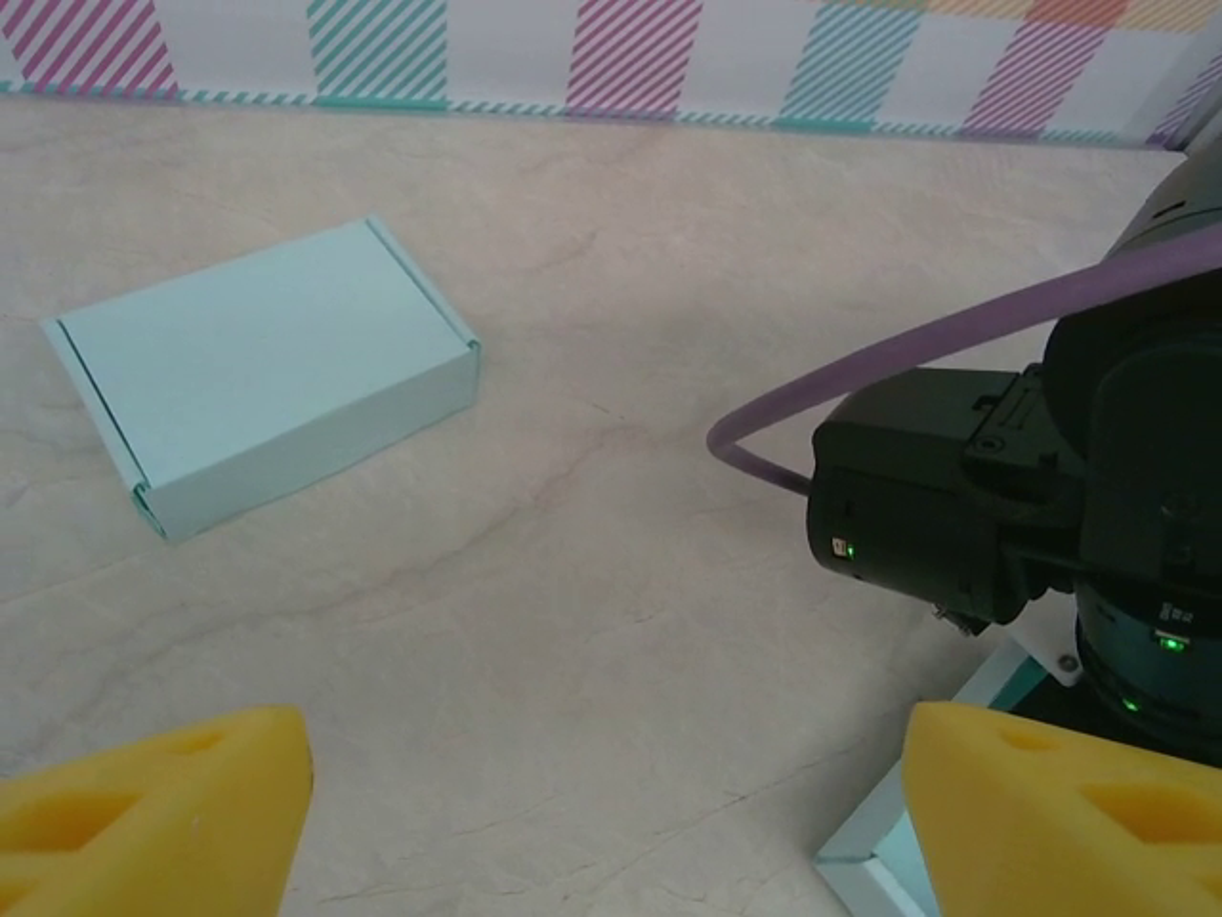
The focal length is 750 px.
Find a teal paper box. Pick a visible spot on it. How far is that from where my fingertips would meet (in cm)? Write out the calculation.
Where the fingertips would meet: pixel (606, 744), depth ≈ 9.3 cm
Teal paper box: pixel (239, 381), depth ≈ 31.0 cm
Ahead = object depth − fingertip depth = 31.0 − 9.3 = 21.7 cm
Right of the fingertips ≈ -15.1 cm
Down from the fingertips ≈ -6.8 cm
Distance = √(ahead² + right² + down²) = √(21.7² + (-15.1)² + (-6.8)²) = 27.3 cm
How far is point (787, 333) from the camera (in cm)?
44.4
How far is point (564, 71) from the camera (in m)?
0.536
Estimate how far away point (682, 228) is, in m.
0.483
